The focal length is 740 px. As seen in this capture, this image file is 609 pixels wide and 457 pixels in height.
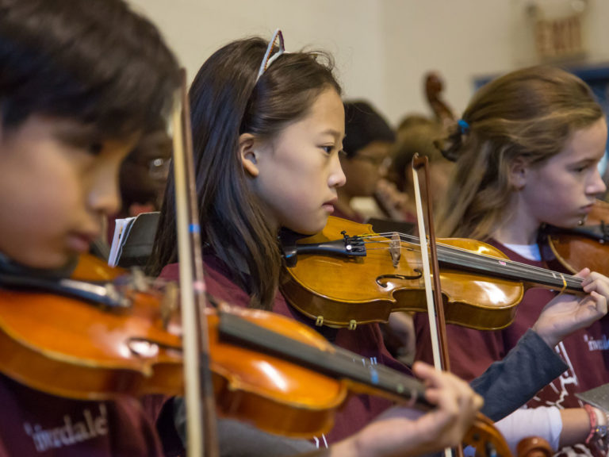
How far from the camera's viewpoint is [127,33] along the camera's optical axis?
745 mm

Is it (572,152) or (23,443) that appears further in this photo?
(572,152)

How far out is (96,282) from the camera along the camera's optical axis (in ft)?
2.57

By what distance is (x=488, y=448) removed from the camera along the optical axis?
32.2 inches

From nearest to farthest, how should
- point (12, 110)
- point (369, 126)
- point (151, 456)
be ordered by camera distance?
point (12, 110) < point (151, 456) < point (369, 126)

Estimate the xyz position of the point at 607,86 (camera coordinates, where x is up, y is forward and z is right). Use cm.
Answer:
(99, 520, 211)

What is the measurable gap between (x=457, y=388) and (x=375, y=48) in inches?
203

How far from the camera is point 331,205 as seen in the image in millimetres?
1264

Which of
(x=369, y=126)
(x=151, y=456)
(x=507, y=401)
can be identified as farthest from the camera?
(x=369, y=126)

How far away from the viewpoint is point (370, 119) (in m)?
2.91

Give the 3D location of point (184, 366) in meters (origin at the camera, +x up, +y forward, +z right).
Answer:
(-0.13, 0.72, -0.12)

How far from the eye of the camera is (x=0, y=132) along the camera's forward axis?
27.2 inches

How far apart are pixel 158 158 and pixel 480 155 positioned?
2.87 ft

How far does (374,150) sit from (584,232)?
4.57ft

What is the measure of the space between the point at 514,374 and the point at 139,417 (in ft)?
1.93

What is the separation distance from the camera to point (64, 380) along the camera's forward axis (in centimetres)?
70

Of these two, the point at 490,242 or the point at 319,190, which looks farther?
the point at 490,242

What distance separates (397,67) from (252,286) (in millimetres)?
4778

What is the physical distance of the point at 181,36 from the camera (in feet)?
11.7

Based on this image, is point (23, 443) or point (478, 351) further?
point (478, 351)

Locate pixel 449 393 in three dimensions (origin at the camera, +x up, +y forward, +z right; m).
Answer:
(-0.17, 0.78, 0.15)

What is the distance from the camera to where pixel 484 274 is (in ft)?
4.52

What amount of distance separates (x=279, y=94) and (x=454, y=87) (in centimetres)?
448
